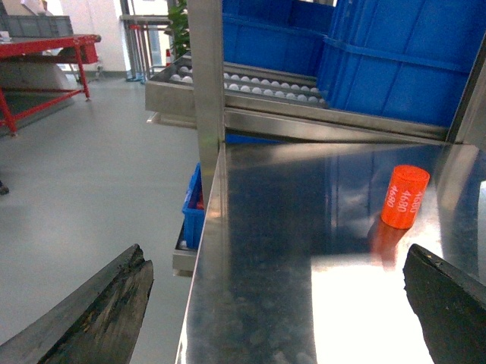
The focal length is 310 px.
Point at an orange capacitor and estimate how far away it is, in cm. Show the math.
Location: (408, 181)
Endpoints: (393, 226), (414, 166)
Size in pixels = sqrt((414 - 393)**2 + (226 - 166)**2) = 64 px
Physical size ~ 9.3 cm
Depth = focal length * physical size / size in pixels = 310 * 9.3 / 64 = 45.0 cm
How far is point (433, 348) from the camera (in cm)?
8.7
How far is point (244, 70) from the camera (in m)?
1.142
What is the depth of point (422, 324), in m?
0.092
